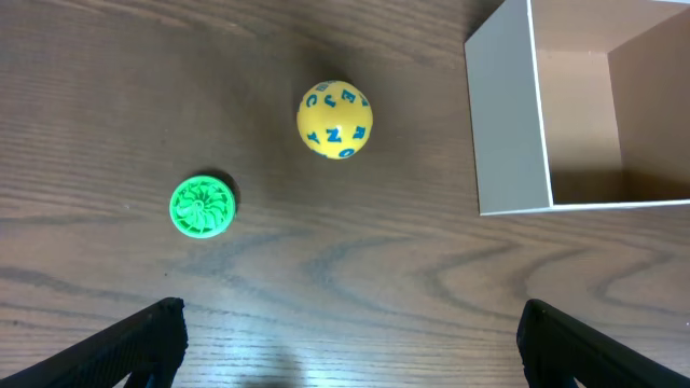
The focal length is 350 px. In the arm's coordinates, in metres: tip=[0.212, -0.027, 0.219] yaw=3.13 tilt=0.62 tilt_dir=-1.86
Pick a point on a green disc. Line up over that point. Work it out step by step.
Green disc: at (202, 199)
Spot straight below the gripper: (298, 264)
Gap right in the picture ≈ -0.082 m
Gap up in the picture ≈ 0.054 m
Picture right, in the arm's axes = (cos(yaw), sin(yaw)) = (cos(3.13), sin(3.13)) = (-1.000, 0.012)
Picture up, in the arm's axes = (-sin(yaw), cos(yaw)) = (-0.012, -1.000)
Move = gap right × picture right + gap up × picture up = -0.082 × (-1.000, 0.012) + 0.054 × (-0.012, -1.000) = (0.081, -0.055) m
Goal = tip + move = (0.212, -0.027) + (0.081, -0.055) = (0.293, -0.082) m
Distance to move = √(0.081² + (-0.055)²) = 0.098 m
Lined up to begin with (within 0.02 m)? 0.098 ≥ 0.02, so no
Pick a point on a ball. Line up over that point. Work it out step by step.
Ball: at (334, 111)
Spot straight below the gripper: (298, 264)
Gap right in the picture ≈ 0.022 m
Gap up in the picture ≈ 0.121 m
Picture right, in the arm's axes = (cos(yaw), sin(yaw)) = (cos(3.13), sin(3.13)) = (-1.000, 0.012)
Picture up, in the arm's axes = (-sin(yaw), cos(yaw)) = (-0.012, -1.000)
Move = gap right × picture right + gap up × picture up = 0.022 × (-1.000, 0.012) + 0.121 × (-0.012, -1.000) = (-0.023, -0.121) m
Goal = tip + move = (0.212, -0.027) + (-0.023, -0.121) = (0.189, -0.148) m
Distance to move = √((-0.023)² + (-0.121)²) = 0.123 m
Lined up to begin with (within 0.02 m)? 0.123 ≥ 0.02, so no
